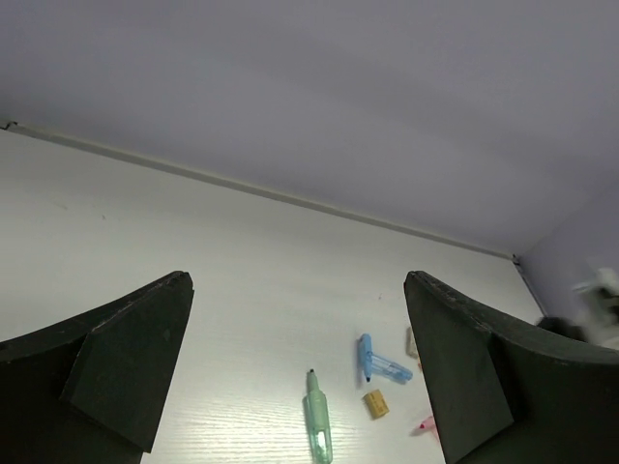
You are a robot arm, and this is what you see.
1. What distance separates pixel (191, 34) from the green stick at (317, 424)? Reply in plain English.
570 mm
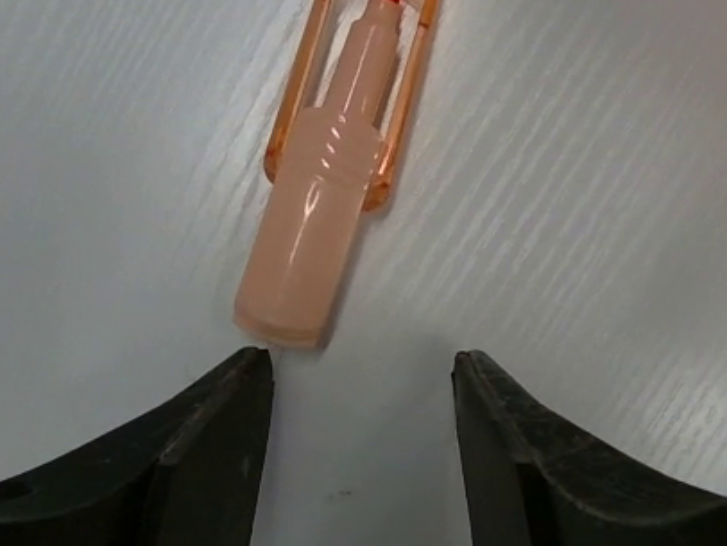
2. What distance separates the orange pen at (346, 135) from the counter at (24, 117)? Reply in plain English.
69 mm
